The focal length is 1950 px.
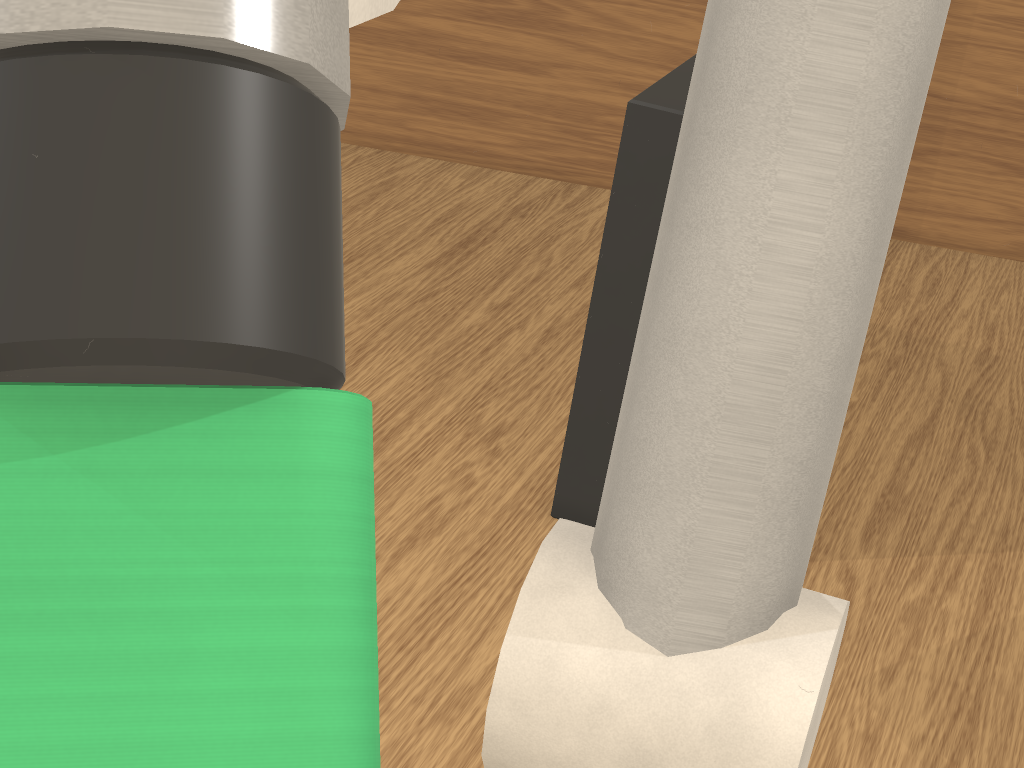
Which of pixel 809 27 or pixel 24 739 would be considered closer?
pixel 24 739

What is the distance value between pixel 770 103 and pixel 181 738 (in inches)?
12.96

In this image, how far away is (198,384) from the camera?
267mm

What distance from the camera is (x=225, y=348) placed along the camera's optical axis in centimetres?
25.6

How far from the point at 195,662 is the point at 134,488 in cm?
2.5

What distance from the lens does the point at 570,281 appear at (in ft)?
11.701

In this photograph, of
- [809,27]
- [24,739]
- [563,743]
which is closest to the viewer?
[24,739]

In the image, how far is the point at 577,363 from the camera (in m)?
3.204

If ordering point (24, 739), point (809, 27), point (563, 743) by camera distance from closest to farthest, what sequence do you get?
1. point (24, 739)
2. point (809, 27)
3. point (563, 743)

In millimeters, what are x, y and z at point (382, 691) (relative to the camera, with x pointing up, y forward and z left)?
(-347, 2201, 146)

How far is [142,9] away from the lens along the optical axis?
0.257 m

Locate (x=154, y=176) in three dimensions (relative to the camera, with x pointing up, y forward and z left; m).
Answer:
(0.027, 0.255, 0.047)

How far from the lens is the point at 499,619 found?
2392mm

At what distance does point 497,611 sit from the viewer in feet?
7.905

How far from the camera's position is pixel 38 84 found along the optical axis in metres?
0.256

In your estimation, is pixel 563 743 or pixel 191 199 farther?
pixel 563 743

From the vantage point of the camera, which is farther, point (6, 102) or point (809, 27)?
point (809, 27)

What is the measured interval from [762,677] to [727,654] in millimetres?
12

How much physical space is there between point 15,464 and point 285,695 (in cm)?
4.7

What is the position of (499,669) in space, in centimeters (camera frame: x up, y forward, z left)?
(-8.8, 59.8, 0.4)

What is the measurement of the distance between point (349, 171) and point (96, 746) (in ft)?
12.310

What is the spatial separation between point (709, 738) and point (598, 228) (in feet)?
10.912

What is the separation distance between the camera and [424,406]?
9.665ft
